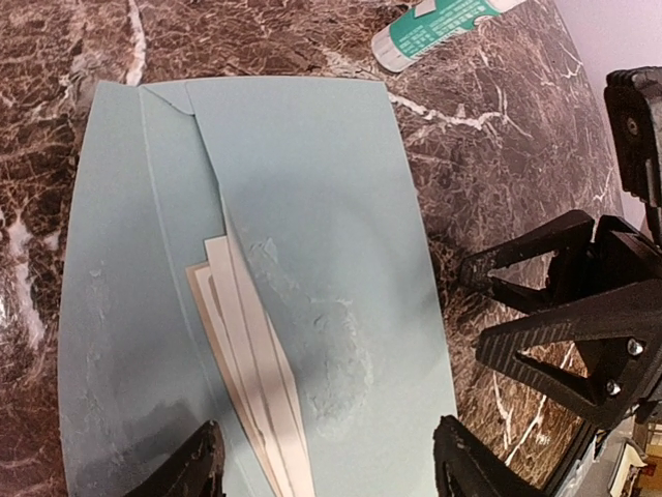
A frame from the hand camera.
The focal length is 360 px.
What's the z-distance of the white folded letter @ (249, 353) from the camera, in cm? approximately 11.6 cm
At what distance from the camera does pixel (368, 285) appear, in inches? approximately 5.6 in
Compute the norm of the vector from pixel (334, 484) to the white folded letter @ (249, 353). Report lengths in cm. approximately 6.9 cm
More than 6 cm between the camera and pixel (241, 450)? yes
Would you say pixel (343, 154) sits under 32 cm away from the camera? yes
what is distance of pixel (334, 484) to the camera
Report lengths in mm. approximately 125 mm
